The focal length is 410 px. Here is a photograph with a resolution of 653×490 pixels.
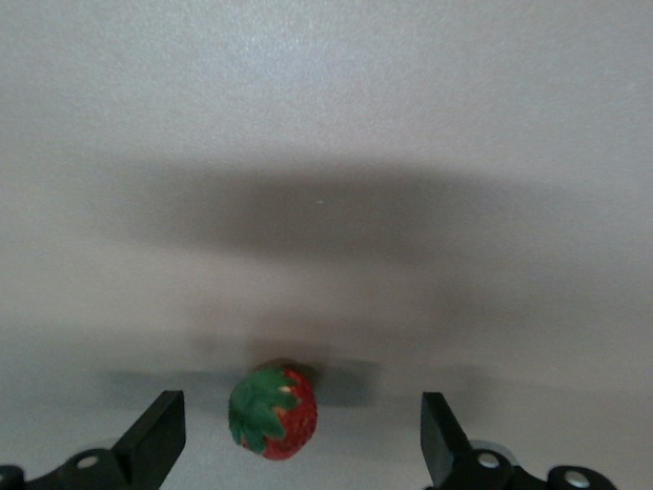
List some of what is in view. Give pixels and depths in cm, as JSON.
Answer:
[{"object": "strawberry", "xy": [271, 413], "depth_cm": 14.0}]

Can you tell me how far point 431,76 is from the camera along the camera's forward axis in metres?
0.129

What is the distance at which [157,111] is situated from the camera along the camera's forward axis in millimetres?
129

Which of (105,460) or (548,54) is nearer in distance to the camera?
(105,460)

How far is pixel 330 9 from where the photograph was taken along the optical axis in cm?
12.2

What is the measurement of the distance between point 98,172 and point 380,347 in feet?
0.382

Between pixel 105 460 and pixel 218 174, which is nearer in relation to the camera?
pixel 105 460

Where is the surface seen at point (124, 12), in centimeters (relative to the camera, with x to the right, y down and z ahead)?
(-6.0, -6.9, 12.1)

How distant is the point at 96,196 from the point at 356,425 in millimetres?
131

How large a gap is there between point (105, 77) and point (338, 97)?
2.84 inches

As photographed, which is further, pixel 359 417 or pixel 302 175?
pixel 359 417

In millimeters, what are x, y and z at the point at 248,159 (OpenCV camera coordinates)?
(-26, -28, 134)

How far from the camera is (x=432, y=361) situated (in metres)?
0.158

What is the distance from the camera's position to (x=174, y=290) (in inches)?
5.77

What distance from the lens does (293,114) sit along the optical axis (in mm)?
131

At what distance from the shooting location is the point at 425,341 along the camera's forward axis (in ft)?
0.511

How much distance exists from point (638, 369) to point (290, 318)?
0.142 metres

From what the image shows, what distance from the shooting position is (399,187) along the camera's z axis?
138 millimetres
